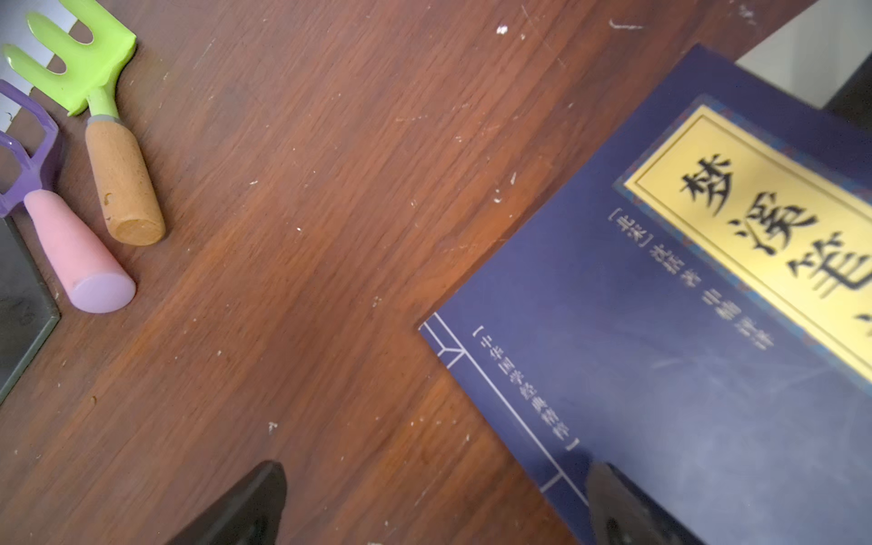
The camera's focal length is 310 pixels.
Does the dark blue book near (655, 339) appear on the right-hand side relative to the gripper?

Yes.

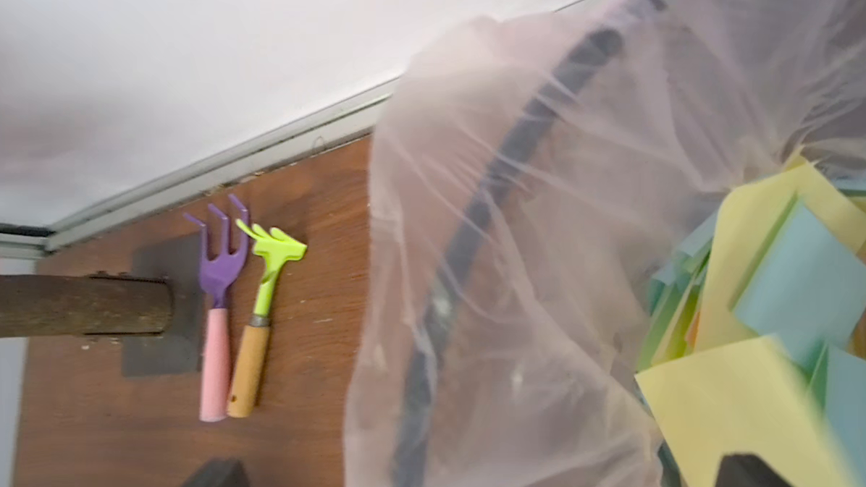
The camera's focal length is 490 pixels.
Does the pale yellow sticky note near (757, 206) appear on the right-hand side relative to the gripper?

Yes.

